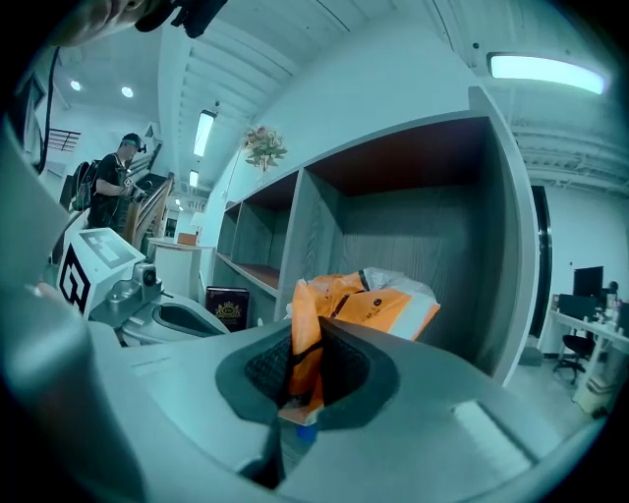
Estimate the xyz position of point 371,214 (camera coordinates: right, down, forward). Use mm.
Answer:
(108, -66, 273)

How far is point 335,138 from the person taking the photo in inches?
14.53

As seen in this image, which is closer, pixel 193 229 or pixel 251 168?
pixel 251 168

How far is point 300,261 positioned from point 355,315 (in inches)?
5.60

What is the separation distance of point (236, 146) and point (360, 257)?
2.682 metres

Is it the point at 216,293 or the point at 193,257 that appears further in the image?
the point at 193,257

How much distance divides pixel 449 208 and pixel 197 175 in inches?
165.77

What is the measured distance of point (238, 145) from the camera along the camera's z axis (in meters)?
1.835

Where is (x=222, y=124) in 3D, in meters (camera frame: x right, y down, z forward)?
(-1.460, -1.961, 1.699)

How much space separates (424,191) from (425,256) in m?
0.110

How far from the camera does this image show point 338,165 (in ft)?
0.681

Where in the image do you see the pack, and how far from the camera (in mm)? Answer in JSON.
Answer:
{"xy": [379, 304], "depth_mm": 112}

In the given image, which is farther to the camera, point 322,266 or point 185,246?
point 185,246

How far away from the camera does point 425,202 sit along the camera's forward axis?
205mm

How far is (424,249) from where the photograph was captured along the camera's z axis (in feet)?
0.660

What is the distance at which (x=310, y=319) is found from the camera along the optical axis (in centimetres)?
8.6

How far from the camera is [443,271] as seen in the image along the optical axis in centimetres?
17.6

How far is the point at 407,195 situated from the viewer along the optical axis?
0.744ft
